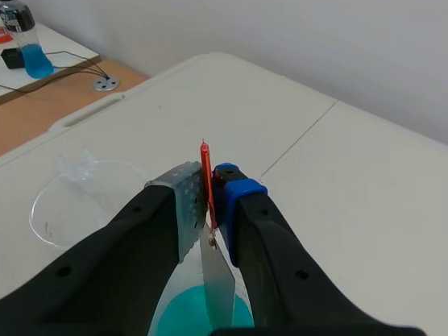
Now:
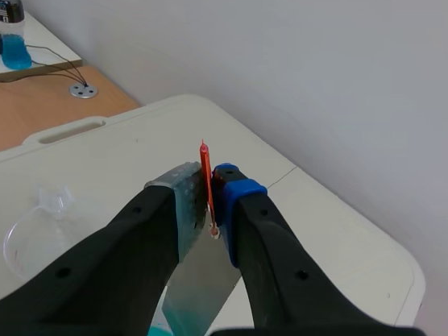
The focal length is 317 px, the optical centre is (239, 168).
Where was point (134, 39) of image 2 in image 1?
[142, 17]
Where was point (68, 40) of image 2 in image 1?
[83, 40]
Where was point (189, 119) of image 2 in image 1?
[210, 76]
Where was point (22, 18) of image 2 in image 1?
[33, 25]
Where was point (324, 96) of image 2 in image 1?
[353, 13]
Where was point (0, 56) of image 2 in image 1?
[24, 69]
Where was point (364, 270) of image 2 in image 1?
[439, 195]
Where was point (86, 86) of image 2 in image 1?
[108, 79]
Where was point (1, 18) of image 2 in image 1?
[14, 29]
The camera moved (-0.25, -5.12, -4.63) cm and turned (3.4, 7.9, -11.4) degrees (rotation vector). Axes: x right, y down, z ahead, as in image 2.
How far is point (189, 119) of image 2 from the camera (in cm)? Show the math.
In image 1: (210, 76)
Lens distortion: small
With the camera's turn undone = (210, 76) rotated by (-3.4, -7.9, 11.4) degrees = (183, 86)
Disparity in y = 86 - 119 = -33 px
Pixels from centre = 86 - 168 = -82 px
Depth = (focal length · move down - pixels from centre · move ahead) / disparity = (317 · (-5.12) - (-82) · (-4.63)) / (-33) = (-1623.04 - 379.66) / (-33) = -2002.7 / (-33) = 60.7 cm
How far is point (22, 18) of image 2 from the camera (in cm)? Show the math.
In image 1: (33, 25)
Lens distortion: too large to triangulate
Depth by eye ≈ 81.3 cm
